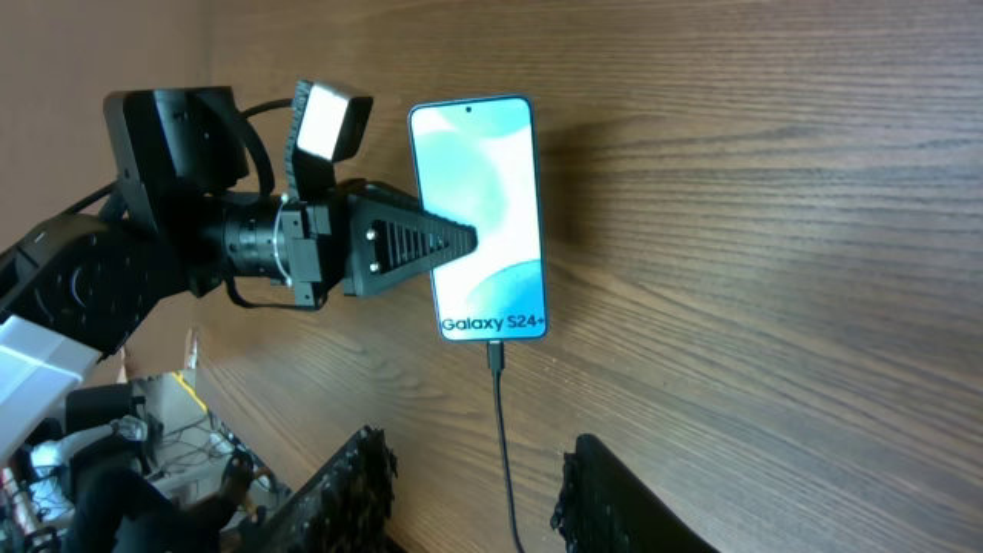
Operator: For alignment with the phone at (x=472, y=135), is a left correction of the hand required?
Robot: Yes.
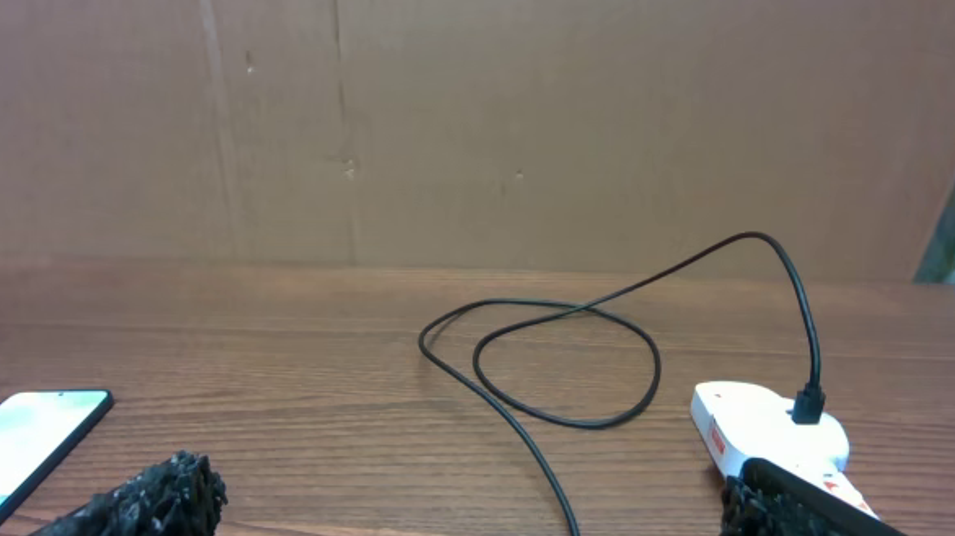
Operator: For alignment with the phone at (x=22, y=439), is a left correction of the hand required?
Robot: Yes.
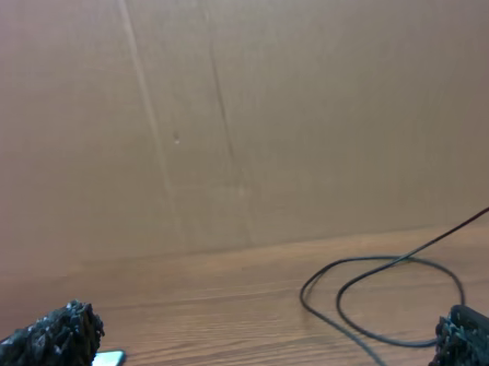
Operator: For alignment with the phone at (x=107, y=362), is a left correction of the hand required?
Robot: Yes.
